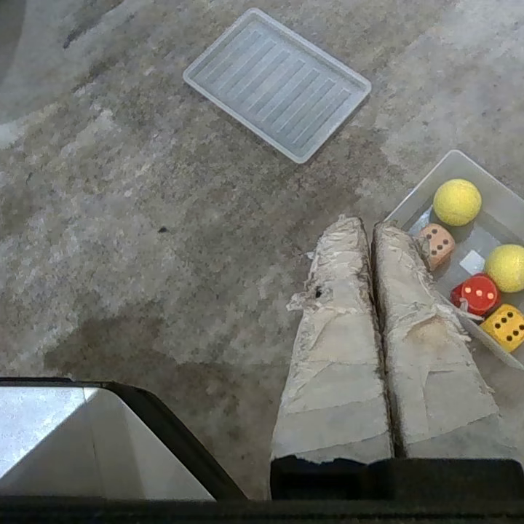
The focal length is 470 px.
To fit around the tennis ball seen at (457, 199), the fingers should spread 63 mm.
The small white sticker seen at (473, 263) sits 657 mm from the camera.
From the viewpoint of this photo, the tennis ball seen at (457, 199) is 625 mm away.
